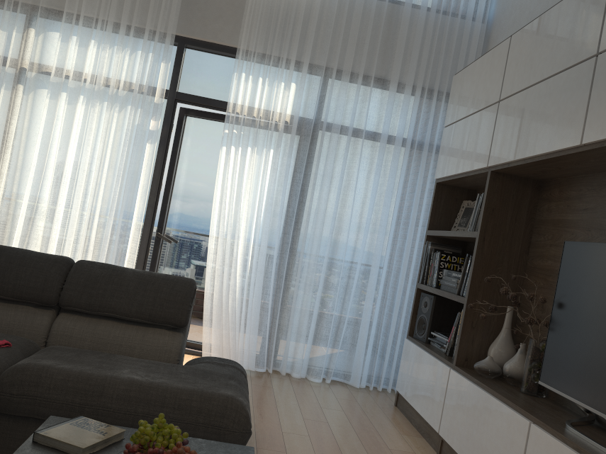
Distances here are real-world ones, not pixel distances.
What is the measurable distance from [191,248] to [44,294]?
218cm

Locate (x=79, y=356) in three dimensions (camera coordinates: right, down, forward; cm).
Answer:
(-97, 56, 271)

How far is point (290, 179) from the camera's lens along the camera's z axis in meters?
4.97

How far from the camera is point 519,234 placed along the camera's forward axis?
3.66 m

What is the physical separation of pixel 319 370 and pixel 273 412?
1032mm

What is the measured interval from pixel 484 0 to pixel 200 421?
4.06 meters

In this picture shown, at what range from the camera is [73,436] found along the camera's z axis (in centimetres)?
189

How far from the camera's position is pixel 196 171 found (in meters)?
5.25

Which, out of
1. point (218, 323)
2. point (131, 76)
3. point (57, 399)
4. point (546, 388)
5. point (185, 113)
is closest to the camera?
point (57, 399)

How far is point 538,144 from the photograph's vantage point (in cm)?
307

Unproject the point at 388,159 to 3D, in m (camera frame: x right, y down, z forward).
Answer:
(0.67, -0.53, 4.99)

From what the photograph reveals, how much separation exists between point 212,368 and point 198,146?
8.81 ft

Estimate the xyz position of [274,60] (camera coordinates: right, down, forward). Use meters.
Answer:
(-0.22, -1.28, 4.83)

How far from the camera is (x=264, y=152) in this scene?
4.93 meters

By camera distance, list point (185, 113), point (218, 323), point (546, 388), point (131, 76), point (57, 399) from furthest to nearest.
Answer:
point (185, 113), point (131, 76), point (218, 323), point (546, 388), point (57, 399)

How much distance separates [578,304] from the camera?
9.25 ft

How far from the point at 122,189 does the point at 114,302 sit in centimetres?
190

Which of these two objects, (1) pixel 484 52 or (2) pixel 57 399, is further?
(1) pixel 484 52

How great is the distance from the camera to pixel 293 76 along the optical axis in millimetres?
4998

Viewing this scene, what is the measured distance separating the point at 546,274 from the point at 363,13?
267 centimetres

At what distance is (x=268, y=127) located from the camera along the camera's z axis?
15.9ft

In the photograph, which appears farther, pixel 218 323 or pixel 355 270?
pixel 355 270

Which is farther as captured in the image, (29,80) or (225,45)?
(225,45)
